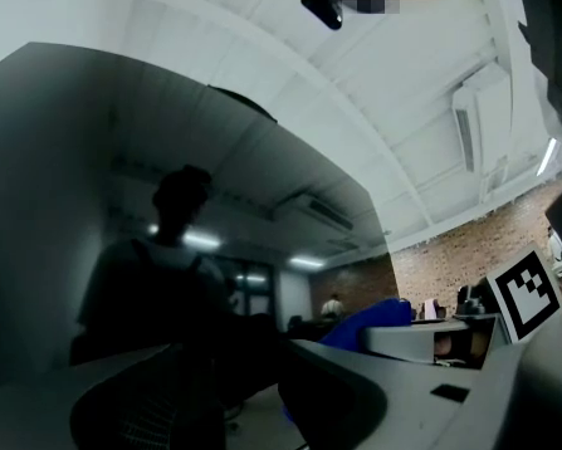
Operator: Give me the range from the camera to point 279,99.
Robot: 164 centimeters
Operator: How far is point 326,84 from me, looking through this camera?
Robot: 143 centimeters
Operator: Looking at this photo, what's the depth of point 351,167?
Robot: 255 centimeters
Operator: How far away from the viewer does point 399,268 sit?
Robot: 439 centimeters
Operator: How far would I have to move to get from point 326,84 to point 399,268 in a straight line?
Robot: 442 centimeters
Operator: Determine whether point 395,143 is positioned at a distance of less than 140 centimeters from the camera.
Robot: No
